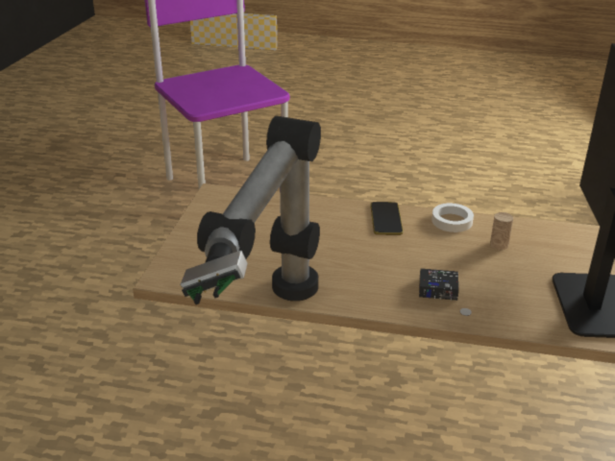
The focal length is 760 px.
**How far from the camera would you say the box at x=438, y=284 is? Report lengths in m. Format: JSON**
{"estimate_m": 1.68}

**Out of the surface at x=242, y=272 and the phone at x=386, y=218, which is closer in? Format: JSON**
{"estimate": "surface at x=242, y=272"}

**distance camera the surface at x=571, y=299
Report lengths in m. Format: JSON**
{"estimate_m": 1.68}

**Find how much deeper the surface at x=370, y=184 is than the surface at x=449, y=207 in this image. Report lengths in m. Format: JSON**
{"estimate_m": 1.38}

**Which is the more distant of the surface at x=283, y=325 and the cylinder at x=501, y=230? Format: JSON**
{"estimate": "surface at x=283, y=325"}

